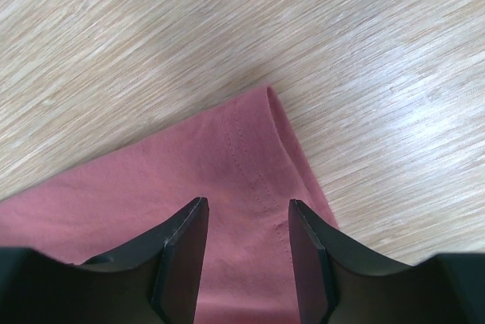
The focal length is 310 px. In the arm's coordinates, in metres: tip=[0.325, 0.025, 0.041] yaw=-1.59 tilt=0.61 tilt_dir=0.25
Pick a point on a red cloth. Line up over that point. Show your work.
Red cloth: pixel (236, 155)
Going straight down, the gripper lands at: (255, 189)
Gap right in the picture ≈ -0.010 m
Gap up in the picture ≈ 0.019 m
Picture right, in the arm's axes = (cos(yaw), sin(yaw)) = (cos(-1.59), sin(-1.59)) = (-0.019, -1.000)
Picture up, in the arm's axes = (-sin(yaw), cos(yaw)) = (1.000, -0.019)
Move = gap right × picture right + gap up × picture up = -0.010 × (-0.019, -1.000) + 0.019 × (1.000, -0.019) = (0.019, 0.010) m
Target = tip + move = (0.325, 0.025) + (0.019, 0.010) = (0.344, 0.035) m
Length of the move = √(0.019² + 0.010²) = 0.021 m
Lined up to begin with (within 0.02 m)? 0.021 ≥ 0.02, so no
